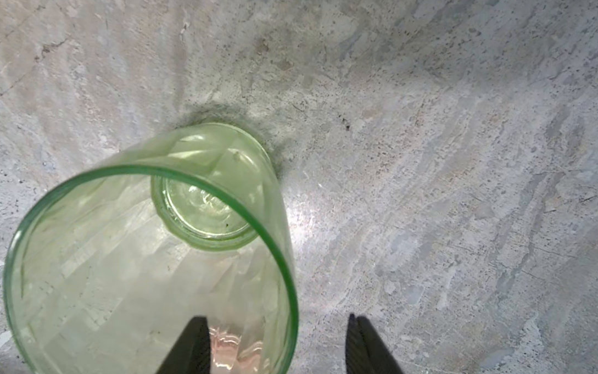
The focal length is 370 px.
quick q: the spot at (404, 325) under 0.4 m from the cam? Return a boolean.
true

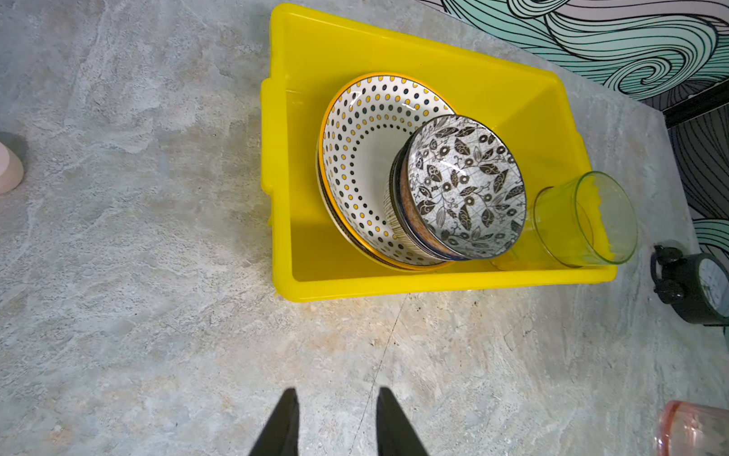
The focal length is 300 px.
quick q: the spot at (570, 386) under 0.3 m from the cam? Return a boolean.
false

